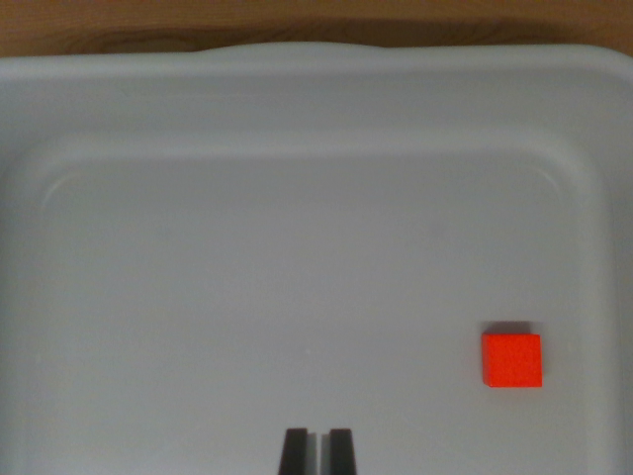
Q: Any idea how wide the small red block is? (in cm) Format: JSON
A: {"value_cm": 4.7}
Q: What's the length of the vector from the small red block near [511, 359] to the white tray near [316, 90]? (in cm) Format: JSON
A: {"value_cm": 27.5}
